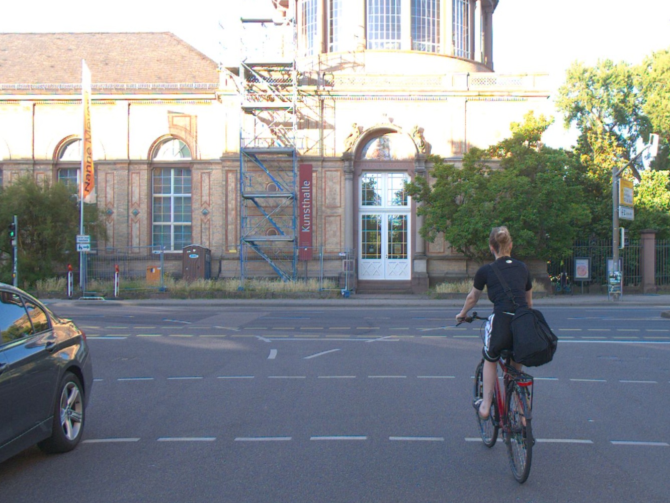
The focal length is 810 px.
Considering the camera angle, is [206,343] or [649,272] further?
[649,272]

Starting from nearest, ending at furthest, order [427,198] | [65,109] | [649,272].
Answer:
1. [427,198]
2. [649,272]
3. [65,109]

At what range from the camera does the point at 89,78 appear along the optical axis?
127 ft

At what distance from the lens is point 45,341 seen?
674 cm

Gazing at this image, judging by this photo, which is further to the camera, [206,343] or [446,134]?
[446,134]

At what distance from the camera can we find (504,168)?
40.4 metres

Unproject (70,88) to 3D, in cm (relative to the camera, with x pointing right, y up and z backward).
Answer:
(-1358, 800, -4329)

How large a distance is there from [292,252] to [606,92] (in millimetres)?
44429

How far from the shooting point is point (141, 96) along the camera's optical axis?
42.3 metres

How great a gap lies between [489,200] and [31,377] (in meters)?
30.9

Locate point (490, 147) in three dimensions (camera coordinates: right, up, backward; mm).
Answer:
(7229, 4645, -37531)

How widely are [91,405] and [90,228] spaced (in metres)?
33.6

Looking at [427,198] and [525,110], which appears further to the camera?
[525,110]

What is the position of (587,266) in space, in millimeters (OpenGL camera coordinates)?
(12657, -708, -39828)

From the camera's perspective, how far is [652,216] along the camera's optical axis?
1650 inches

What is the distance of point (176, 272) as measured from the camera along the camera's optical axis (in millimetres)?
42326

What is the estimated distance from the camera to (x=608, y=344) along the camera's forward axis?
15.7m

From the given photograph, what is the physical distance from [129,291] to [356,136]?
12972 millimetres

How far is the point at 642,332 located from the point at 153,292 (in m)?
24.0

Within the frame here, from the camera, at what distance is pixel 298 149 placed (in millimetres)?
41056

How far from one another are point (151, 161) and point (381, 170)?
1184cm

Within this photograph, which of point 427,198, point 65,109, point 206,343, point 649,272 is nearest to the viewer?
point 206,343

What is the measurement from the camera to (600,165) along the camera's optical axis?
43180 millimetres
